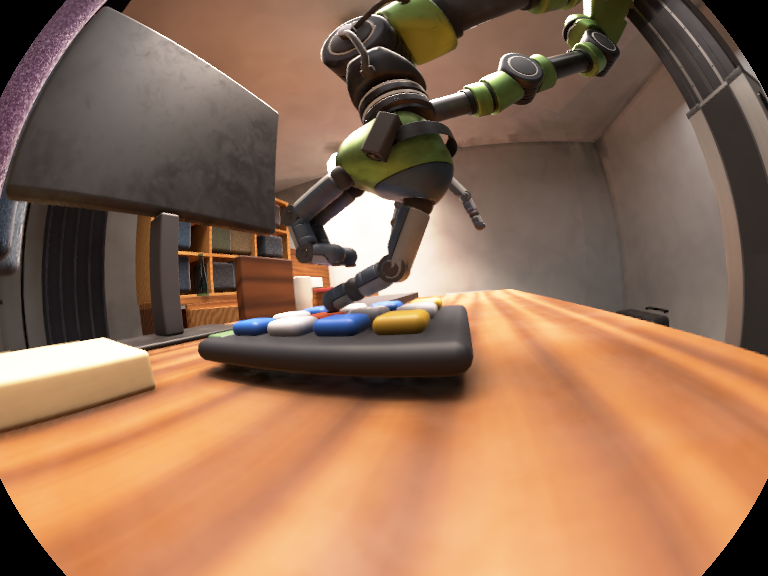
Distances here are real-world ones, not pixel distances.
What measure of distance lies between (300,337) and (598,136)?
14.833 feet

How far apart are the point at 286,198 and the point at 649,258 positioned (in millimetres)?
5545

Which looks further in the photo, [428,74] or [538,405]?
[428,74]

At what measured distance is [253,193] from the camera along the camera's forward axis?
0.468 meters

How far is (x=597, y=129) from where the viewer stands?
223.4 centimetres

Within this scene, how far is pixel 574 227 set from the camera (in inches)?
111.11

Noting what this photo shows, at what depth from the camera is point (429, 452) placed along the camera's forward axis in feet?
0.207

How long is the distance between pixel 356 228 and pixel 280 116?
6.462ft

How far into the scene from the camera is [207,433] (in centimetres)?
7.1

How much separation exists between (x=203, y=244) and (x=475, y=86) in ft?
6.436

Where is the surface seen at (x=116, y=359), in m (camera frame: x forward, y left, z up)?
(0.083, 0.147, -0.039)

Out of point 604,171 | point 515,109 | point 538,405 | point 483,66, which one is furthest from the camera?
point 604,171

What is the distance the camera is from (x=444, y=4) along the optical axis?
4.79 inches

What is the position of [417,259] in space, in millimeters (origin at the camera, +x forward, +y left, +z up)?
(3507, -459, 390)

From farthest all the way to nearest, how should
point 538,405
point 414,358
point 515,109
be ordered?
point 515,109
point 414,358
point 538,405

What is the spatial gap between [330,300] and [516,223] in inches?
138.81

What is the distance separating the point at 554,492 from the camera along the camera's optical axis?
0.115 feet

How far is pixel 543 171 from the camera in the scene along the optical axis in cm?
290.8

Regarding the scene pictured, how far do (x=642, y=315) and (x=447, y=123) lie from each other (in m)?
2.907

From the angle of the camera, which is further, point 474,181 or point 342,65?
point 474,181

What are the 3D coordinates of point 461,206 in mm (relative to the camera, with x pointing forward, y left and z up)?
(3296, -1056, 1110)

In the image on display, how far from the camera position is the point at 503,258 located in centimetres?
316.1

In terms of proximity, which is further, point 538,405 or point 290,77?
point 290,77
